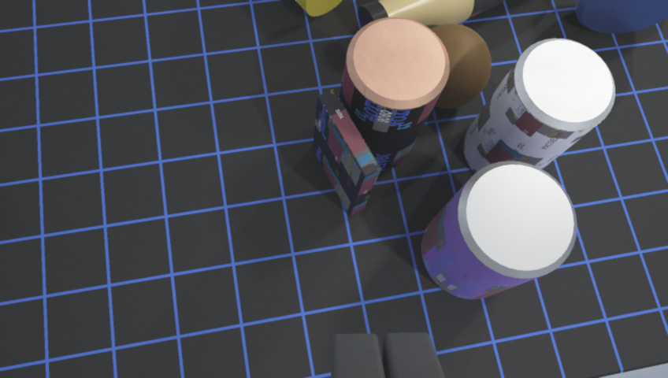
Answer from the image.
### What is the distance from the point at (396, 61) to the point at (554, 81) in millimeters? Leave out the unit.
101

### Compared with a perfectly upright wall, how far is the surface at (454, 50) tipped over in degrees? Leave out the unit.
79

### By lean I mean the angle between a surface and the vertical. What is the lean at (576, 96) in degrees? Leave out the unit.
90

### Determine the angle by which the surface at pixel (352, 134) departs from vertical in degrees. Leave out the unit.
90

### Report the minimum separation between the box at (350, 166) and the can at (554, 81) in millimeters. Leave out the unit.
95

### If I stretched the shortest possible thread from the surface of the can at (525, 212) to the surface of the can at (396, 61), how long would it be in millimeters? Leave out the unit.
51

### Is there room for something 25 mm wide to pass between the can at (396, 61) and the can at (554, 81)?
yes

